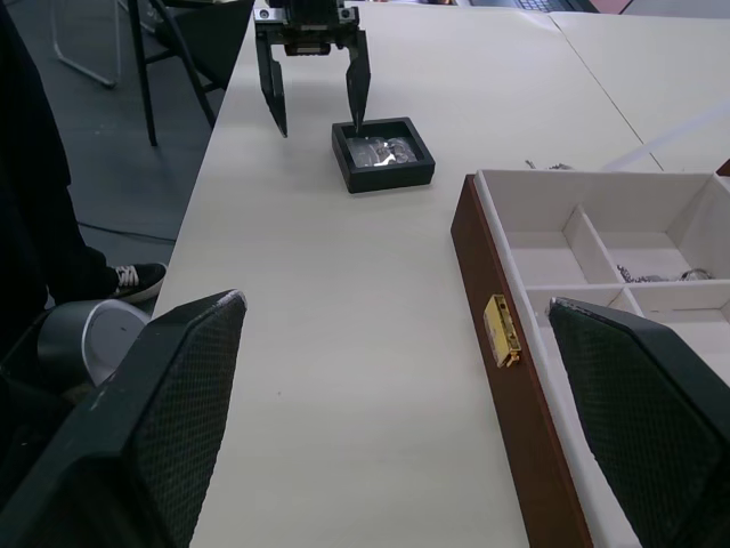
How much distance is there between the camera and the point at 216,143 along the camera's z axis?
1.240ft

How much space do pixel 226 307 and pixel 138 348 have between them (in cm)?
2.4

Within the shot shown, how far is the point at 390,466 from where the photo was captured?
21.7 cm

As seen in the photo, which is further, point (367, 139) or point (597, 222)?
point (367, 139)

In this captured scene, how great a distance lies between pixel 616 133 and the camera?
431 millimetres

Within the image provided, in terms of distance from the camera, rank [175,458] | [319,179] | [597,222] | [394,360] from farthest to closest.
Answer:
[319,179], [597,222], [394,360], [175,458]

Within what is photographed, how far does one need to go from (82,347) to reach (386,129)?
30.8 centimetres

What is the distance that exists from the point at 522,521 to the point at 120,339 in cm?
34.7

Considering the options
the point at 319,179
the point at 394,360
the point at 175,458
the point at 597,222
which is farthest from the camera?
the point at 319,179

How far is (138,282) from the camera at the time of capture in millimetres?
1171

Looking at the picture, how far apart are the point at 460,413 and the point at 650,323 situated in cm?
17.3

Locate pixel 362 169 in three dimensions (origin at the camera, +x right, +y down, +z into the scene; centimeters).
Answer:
(-0.2, -7.7, 33.8)

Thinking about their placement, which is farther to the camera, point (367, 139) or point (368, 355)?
point (367, 139)

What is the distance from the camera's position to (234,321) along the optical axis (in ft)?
0.315

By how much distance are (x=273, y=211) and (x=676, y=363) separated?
0.956 feet

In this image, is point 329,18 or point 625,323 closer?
point 625,323

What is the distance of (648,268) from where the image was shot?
0.307 m

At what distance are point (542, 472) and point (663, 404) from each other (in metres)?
0.141

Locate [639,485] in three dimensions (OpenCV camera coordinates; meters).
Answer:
(0.045, 0.035, 0.072)

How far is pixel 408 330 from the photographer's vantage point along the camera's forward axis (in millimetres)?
268

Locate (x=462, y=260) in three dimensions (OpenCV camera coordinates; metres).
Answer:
(0.065, -0.007, 0.297)

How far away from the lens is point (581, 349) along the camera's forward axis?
0.089m

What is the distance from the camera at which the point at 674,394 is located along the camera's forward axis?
0.207ft
